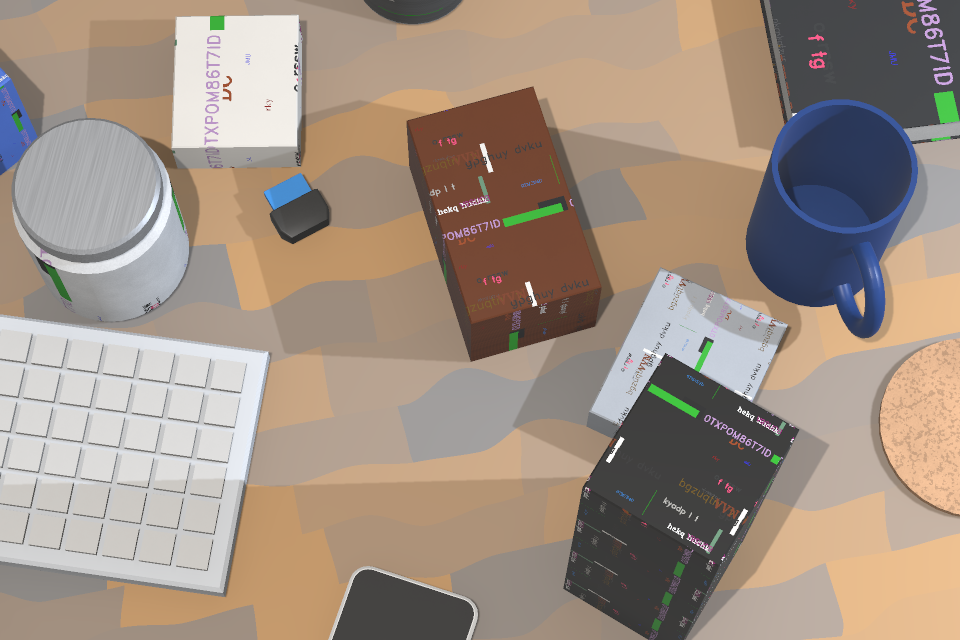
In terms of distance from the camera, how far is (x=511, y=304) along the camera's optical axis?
1081 mm

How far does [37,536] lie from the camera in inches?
42.73

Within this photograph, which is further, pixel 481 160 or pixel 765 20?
pixel 765 20

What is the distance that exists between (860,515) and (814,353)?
9.0 cm

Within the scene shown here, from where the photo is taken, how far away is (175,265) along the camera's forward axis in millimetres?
1123

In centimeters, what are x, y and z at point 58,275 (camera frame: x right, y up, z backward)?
(-21.3, 2.2, -108.1)

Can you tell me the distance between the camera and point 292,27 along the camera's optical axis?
3.833ft

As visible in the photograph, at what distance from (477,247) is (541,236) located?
0.109 feet

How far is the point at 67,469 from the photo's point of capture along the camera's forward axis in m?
1.097

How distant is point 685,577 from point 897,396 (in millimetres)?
238

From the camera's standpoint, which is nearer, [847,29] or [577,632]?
[577,632]

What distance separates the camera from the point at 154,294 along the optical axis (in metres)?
1.123

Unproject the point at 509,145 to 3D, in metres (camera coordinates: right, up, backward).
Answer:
(0.015, 0.090, -1.110)

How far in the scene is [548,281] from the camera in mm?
1085

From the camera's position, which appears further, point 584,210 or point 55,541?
point 584,210

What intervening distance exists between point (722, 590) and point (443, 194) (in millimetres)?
248

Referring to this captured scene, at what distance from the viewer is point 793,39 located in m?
1.173
